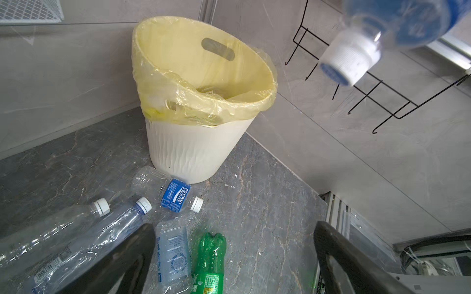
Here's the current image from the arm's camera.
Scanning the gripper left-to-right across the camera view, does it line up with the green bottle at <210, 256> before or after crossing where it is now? before
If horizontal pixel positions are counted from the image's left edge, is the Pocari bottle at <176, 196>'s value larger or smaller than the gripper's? smaller
